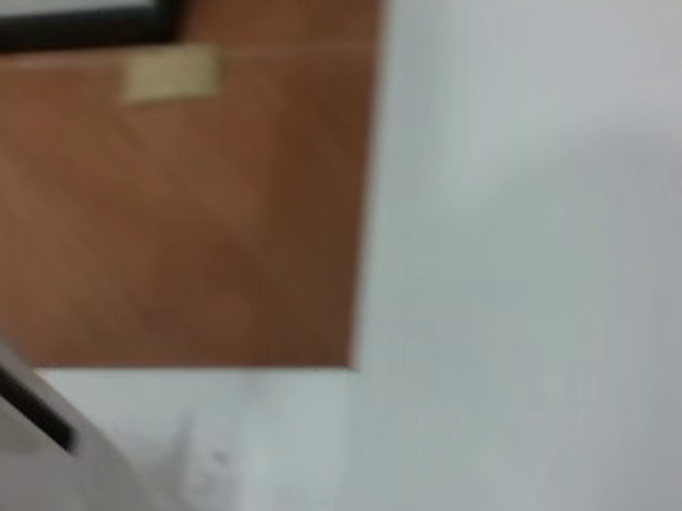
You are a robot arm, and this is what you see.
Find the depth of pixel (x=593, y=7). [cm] The depth is 37.8 centimeters.
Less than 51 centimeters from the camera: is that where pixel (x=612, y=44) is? Yes
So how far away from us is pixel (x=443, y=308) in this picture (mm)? 342 millimeters from the camera.
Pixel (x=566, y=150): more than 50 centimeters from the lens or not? No
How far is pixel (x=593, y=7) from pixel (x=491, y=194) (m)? About 0.069 meters.
